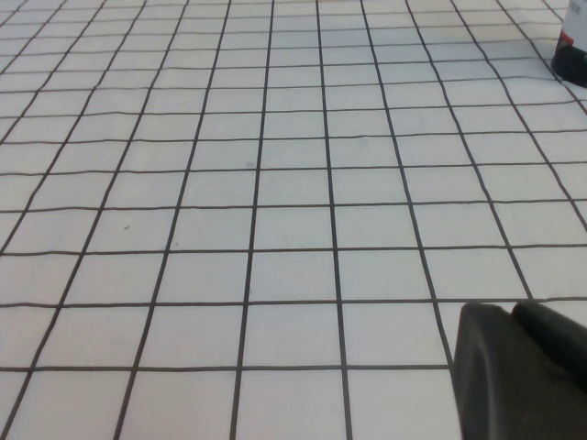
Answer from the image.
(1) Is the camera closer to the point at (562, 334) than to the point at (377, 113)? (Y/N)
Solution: Y
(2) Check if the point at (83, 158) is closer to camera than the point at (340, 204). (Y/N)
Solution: N
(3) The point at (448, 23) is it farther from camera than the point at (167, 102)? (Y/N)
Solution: Y
